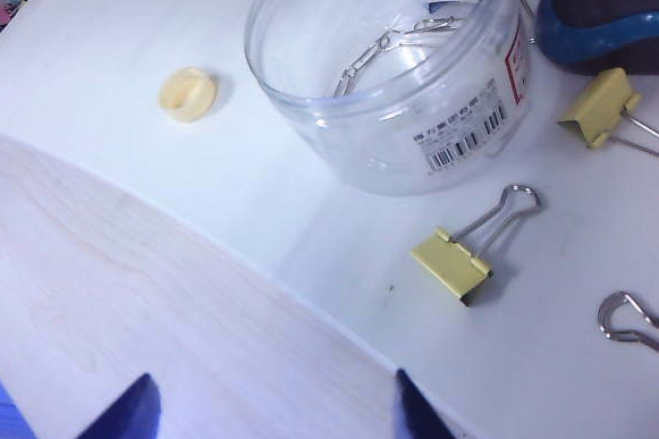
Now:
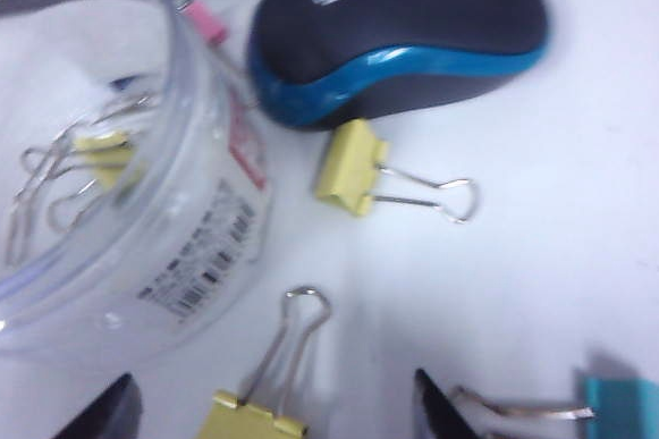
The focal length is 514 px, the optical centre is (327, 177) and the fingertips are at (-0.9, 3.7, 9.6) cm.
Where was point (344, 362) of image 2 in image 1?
[537, 246]
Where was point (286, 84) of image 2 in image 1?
[567, 25]
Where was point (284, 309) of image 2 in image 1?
[502, 196]
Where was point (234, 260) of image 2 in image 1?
[479, 145]
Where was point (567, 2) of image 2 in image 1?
out of view
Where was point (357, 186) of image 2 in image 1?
[600, 124]
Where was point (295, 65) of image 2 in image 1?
[579, 11]
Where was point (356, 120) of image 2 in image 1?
[618, 68]
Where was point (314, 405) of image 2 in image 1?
[504, 266]
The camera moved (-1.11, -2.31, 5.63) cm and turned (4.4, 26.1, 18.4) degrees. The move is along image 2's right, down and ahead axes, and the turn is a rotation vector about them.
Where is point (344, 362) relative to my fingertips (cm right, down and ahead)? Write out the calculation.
Match in image 1: (537, 246)
Lens distortion: small
Without the rotation = (537, 246) rotated by (-4.4, -26.1, -18.4) degrees = (313, 250)
Shift in y = 250 − 362 = -112 px
Pixels from centre = 250 − 177 = 73 px
Depth = (focal length × move down − pixels from centre × move ahead) ÷ shift = (514 × (-2.31) − 73 × 5.63) ÷ (-112) = (-1187.34 − 410.99) ÷ (-112) = -1598.33 ÷ (-112) = 14.3 cm
Right of the camera = (x − centre x) × depth ÷ focal length = (344 − 327) × 14.3 ÷ 514 = 0.5 cm
Down from the camera = (y − centre y) × depth ÷ focal length = (362 − 177) × 14.3 ÷ 514 = 5.1 cm
Offset = (right, down, depth) − fingertips = (0.5, 5.1, 14.3) − (-0.9, 3.7, 9.6) = (1.4, 1.4, 4.7) cm
Between the fingers? no
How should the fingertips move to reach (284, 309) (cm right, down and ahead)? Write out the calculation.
Match in image 1: (502, 196)
Lens distortion: small
Without the rotation = (502, 196) rotated by (-4.4, -26.1, -18.4) degrees = (269, 217)
Shift in y = 217 − 309 = -92 px
Pixels from centre = 217 − 177 = 40 px
Depth = (focal length × move down − pixels from centre × move ahead) ÷ shift = (514 × (-2.31) − 40 × 5.63) ÷ (-92) = (-1187.34 − 225.2) ÷ (-92) = -1412.54 ÷ (-92) = 15.4 cm
Right of the camera = (x − centre x) × depth ÷ focal length = (284 − 327) × 15.4 ÷ 514 = -1.3 cm
Down from the camera = (y − centre y) × depth ÷ focal length = (309 − 177) × 15.4 ÷ 514 = 4.0 cm
Offset = (right, down, depth) − fingertips = (-1.3, 4.0, 15.4) − (-0.9, 3.7, 9.6) = (-0.4, 0.3, 5.8) cm
Between the fingers? no
